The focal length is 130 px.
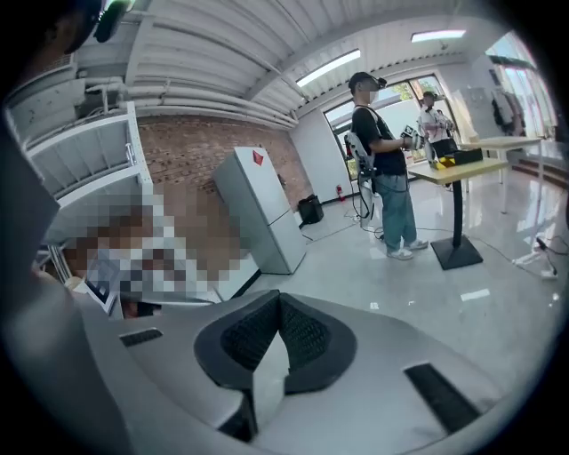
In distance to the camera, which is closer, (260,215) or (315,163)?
(260,215)

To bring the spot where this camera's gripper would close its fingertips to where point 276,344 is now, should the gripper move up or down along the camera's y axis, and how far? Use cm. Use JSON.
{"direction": "down", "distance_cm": 80.9}

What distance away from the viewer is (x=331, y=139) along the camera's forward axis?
121.82 inches

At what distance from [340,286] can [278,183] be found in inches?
50.29

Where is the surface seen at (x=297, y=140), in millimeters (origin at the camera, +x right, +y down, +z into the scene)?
(444, -2477, 3461)

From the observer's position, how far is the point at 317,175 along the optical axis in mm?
3650

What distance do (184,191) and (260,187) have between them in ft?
2.728

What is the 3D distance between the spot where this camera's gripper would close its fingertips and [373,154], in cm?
103.1

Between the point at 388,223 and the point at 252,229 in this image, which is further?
the point at 252,229

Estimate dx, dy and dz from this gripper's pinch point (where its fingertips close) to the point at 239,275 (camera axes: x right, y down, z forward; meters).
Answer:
(-0.516, 0.555, 1.454)

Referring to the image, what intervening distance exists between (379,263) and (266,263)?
48.98 inches

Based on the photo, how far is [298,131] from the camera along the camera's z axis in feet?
10.964

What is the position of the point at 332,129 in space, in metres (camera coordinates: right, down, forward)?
(1.367, -2.665, 3.064)

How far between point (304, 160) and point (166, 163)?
3.399m

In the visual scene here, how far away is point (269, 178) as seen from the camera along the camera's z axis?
1.440m

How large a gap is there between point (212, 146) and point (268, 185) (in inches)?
41.43

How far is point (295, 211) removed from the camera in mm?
2907

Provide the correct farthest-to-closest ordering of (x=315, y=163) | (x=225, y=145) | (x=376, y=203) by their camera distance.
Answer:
(x=315, y=163) → (x=376, y=203) → (x=225, y=145)

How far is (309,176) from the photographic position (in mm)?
3757

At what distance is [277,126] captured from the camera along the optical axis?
9.413ft

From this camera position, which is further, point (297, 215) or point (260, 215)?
point (297, 215)

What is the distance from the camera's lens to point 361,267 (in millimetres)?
1121

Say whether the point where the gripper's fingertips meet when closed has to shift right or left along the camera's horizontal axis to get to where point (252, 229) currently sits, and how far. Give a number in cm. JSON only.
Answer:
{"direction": "left", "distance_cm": 31.8}

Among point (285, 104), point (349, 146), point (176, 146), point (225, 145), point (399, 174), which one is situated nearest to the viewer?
point (399, 174)

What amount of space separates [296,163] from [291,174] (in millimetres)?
629

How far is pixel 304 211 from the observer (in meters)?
2.848

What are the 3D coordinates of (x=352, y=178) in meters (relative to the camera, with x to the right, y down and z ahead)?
(1.959, -1.353, 3.357)
